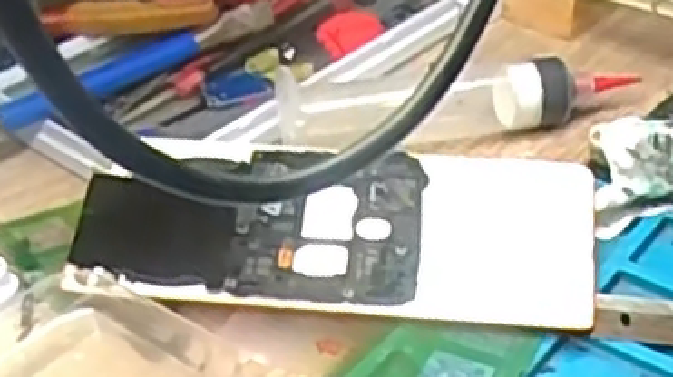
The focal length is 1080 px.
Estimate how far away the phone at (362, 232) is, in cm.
34.1
